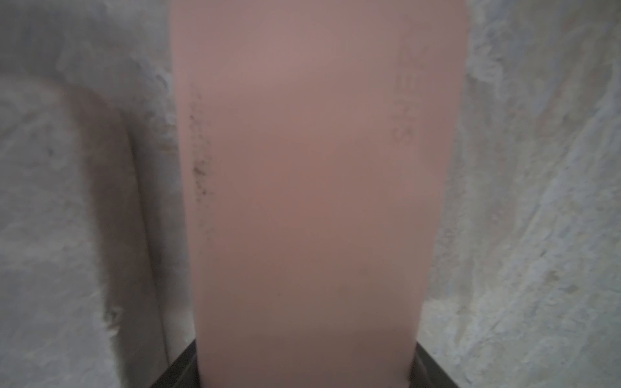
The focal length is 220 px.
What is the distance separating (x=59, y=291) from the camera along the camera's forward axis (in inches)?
2.56

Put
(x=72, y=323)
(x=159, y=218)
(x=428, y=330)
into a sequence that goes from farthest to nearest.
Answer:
(x=428, y=330) > (x=159, y=218) > (x=72, y=323)

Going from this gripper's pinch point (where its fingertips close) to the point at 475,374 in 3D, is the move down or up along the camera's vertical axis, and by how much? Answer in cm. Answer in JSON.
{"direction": "down", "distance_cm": 3.6}

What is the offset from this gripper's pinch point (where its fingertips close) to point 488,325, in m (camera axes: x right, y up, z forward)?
(0.093, -0.007, 0.014)

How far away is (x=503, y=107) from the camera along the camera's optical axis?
8.2 centimetres

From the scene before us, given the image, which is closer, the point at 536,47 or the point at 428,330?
the point at 536,47

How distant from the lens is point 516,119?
83 mm

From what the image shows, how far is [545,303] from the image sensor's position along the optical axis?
0.348ft

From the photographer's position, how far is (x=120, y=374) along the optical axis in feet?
0.246

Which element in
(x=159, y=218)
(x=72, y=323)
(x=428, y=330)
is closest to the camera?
(x=72, y=323)

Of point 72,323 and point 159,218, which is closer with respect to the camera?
point 72,323

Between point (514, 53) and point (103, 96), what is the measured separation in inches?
5.76

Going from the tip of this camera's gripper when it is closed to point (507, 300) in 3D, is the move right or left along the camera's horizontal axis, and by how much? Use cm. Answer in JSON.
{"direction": "right", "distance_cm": 9.9}

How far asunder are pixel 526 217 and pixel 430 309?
2.22 inches

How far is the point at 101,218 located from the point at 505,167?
0.479ft

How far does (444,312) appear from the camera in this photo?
0.348 ft

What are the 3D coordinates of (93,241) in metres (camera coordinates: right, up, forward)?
(-0.061, -0.010, 0.064)

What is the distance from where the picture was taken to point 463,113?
3.25 inches

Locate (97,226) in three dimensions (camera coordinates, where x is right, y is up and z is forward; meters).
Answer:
(-0.061, -0.007, 0.065)

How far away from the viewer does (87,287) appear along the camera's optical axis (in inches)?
2.59

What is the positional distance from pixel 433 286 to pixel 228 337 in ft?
0.304

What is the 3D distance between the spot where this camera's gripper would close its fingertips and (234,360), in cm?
4.0

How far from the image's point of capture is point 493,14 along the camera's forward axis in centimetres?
7.4

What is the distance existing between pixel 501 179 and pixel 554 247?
4.3cm

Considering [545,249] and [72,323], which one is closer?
[72,323]

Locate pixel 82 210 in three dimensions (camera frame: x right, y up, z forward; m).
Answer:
(-0.062, -0.002, 0.061)

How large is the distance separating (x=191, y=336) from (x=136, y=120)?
0.092 m
